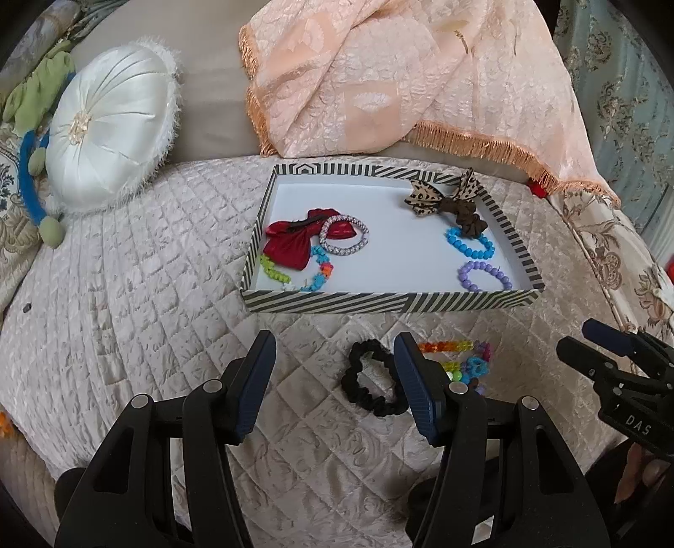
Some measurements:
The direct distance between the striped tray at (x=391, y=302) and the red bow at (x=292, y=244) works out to 12 centimetres.
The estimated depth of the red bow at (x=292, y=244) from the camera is 27 centimetres.
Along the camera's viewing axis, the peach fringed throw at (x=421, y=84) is 34 centimetres out.
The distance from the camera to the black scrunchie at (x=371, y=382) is 20 centimetres.
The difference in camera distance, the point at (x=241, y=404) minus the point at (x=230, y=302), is -17 centimetres.
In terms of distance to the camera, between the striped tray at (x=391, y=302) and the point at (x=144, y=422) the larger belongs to the striped tray at (x=391, y=302).
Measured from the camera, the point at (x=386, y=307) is 24 centimetres away.
